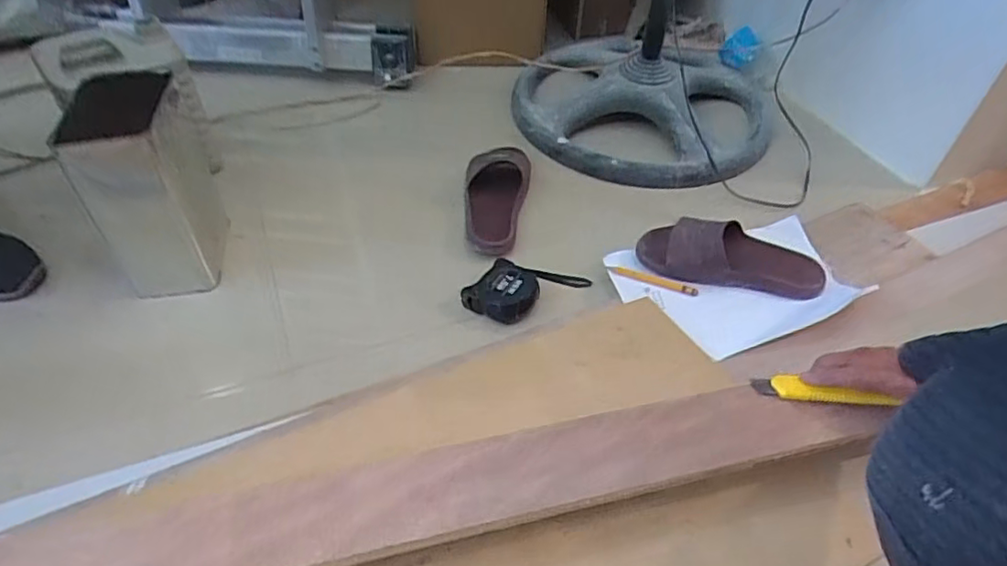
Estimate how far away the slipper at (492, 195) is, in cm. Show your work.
Edge pixels: (501, 147), (486, 256)
True size parallel to the image plane ≈ 16.8 cm
Size in the image = √((501 − 486)² + (256 − 147)²) = 110 px
Focal length ≈ 610 px
Depth = focal length × true size / size in the image = 610 × 16.8 / 110 = 93.2 cm
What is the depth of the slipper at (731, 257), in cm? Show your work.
Edge pixels: (635, 245), (826, 276)
True size parallel to the image plane ≈ 25.7 cm
Size in the image = √((826 − 635)² + (276 − 245)²) = 193 px
Depth = focal length × true size / size in the image = 610 × 25.7 / 193 = 81.2 cm
